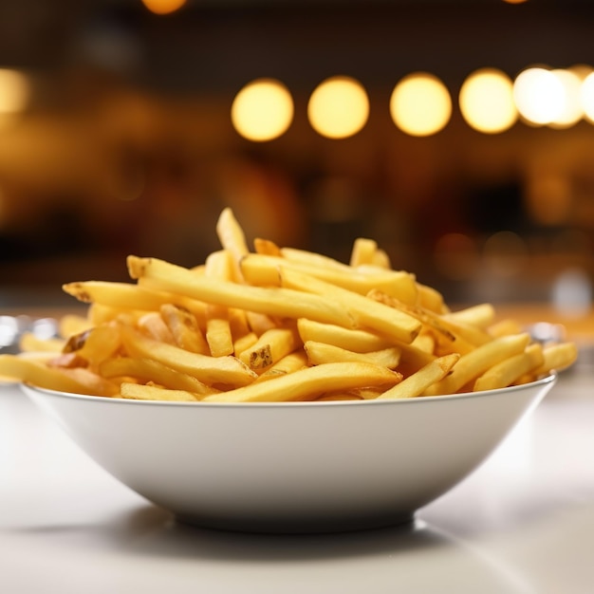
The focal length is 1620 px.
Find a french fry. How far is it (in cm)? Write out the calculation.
Position in the image: (238, 292)
Edge pixels: (128, 268), (352, 319)
Apparent span = √((352 - 128)² + (319 - 268)²) = 230 px
Real span ≈ 8.6 cm
Depth = focal length × real span / apparent span = 1620 × 8.6 / 230 = 60.6 cm
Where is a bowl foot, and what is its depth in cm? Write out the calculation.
Position in the image: (296, 524)
Edge pixels: (176, 520), (414, 520)
Apparent span = 414 - 176 = 238 px
Real span ≈ 8.7 cm
Depth = focal length × real span / apparent span = 1620 × 8.7 / 238 = 59.2 cm
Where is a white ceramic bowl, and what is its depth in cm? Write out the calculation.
Position in the image: (292, 454)
Edge pixels: (42, 409), (539, 401)
Apparent span = √((539 - 42)² + (409 - 401)²) = 497 px
Real span ≈ 17.6 cm
Depth = focal length × real span / apparent span = 1620 × 17.6 / 497 = 57.4 cm
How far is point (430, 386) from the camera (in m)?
0.58
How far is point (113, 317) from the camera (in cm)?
63.7
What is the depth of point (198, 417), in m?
0.55
